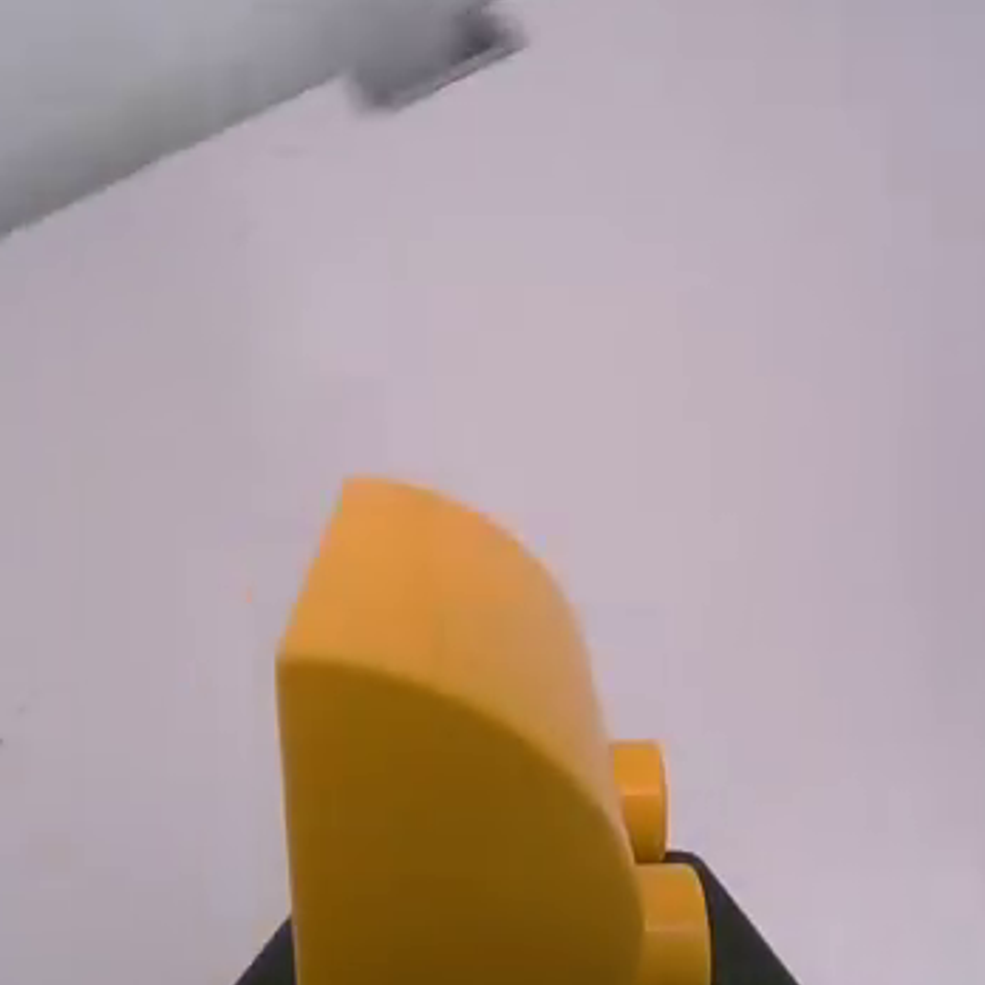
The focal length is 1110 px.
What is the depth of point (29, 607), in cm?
31.3
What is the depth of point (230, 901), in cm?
26.5
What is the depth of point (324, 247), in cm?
37.5
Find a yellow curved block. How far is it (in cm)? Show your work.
Location: (462, 873)
Edges: (291, 849), (621, 827)
Apparent size = sqrt((621 - 291)^2 + (849 - 827)^2) = 331 px
True size ≈ 2.0 cm
Depth = focal length * true size / apparent size = 1110 * 2.0 / 331 = 6.7 cm
